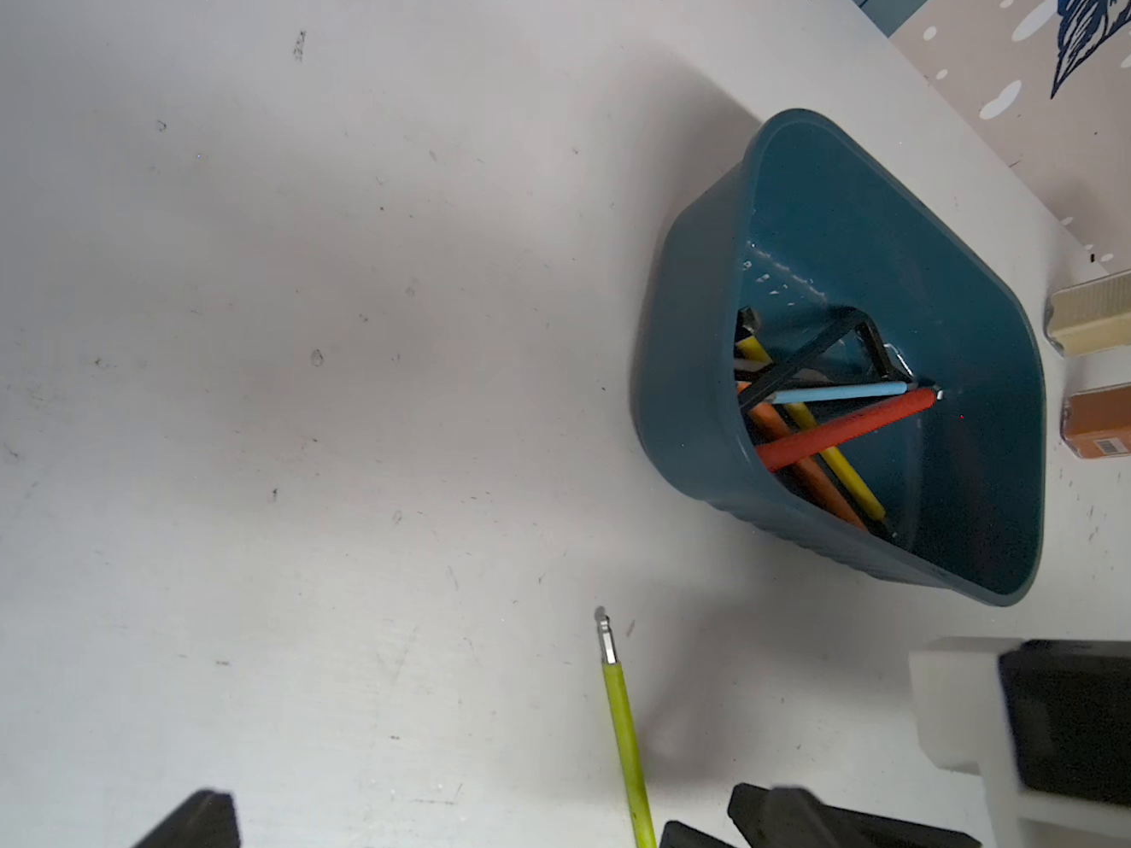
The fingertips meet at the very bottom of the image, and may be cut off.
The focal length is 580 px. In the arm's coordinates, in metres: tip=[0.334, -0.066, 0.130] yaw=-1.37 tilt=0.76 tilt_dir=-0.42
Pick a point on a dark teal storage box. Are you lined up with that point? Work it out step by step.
Dark teal storage box: pixel (805, 235)
Spot straight below the gripper: (337, 684)
Gap right in the picture: about 0.218 m
Gap up in the picture: about 0.190 m
Picture right, in the arm's axes = (cos(yaw), sin(yaw)) = (cos(-1.37), sin(-1.37)) = (0.199, -0.980)
Picture up, in the arm's axes = (-sin(yaw), cos(yaw)) = (0.980, 0.199)
Move = gap right * picture right + gap up * picture up = 0.218 * (0.199, -0.980) + 0.190 * (0.980, 0.199) = (0.230, -0.176) m
Goal = tip + move = (0.334, -0.066) + (0.230, -0.176) = (0.564, -0.242) m
Distance to move = sqrt(0.230^2 + (-0.176)^2) = 0.290 m
Lined up (within 0.02 m)? 0.290 >= 0.02, so no
